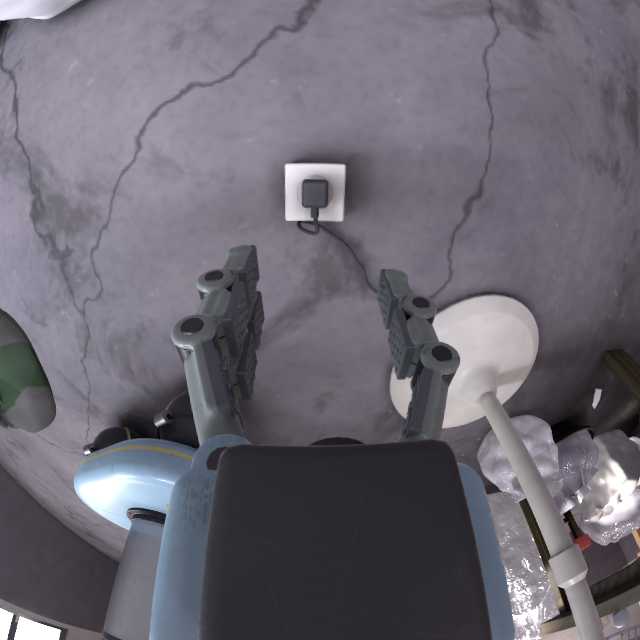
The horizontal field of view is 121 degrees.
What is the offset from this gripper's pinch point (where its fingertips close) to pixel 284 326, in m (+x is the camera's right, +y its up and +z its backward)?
(-0.065, -0.025, -0.406)

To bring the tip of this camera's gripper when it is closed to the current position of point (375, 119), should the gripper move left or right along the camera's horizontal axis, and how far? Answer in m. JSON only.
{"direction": "right", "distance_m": 0.083}

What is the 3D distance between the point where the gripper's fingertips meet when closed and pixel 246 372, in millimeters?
55

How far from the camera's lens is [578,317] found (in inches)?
22.16

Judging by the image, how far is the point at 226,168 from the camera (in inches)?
16.06

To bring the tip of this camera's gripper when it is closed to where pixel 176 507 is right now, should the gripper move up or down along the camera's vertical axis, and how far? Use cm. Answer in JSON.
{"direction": "down", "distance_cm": 4.9}

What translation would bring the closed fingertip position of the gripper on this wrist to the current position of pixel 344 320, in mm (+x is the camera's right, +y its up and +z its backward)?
(45, -14, -403)

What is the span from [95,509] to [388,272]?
86.4cm

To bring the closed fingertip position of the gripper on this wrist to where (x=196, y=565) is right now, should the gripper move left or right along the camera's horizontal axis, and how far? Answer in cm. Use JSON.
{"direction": "left", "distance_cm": 2.1}

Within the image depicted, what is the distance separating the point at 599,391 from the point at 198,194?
4.256 ft

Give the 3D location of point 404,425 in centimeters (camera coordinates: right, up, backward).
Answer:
(2.8, -3.5, -9.5)

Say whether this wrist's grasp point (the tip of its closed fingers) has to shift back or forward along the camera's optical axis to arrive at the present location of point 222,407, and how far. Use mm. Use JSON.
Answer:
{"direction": "back", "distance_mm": 77}

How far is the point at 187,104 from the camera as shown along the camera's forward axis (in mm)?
349

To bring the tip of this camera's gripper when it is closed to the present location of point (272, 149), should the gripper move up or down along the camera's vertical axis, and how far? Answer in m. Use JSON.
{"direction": "up", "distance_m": 0.241}

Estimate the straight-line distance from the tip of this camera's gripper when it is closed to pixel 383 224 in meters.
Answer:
0.360

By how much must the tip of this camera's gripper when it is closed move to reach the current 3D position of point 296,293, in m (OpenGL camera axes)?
(-0.041, 0.032, -0.374)

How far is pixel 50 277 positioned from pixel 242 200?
1.588 feet

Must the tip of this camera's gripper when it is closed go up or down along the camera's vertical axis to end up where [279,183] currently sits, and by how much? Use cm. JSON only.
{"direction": "up", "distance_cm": 19.4}

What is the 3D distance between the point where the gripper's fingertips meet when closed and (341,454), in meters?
0.115

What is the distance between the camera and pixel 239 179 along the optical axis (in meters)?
0.418
